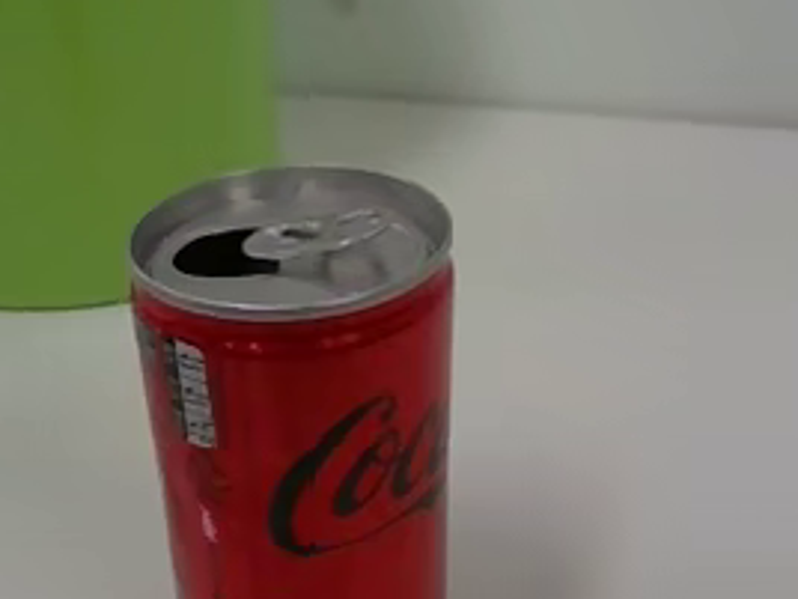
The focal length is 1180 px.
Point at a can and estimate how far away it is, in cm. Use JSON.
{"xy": [296, 460], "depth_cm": 17.9}
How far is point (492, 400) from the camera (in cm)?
32.5
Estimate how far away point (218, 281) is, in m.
0.178
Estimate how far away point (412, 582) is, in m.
0.203
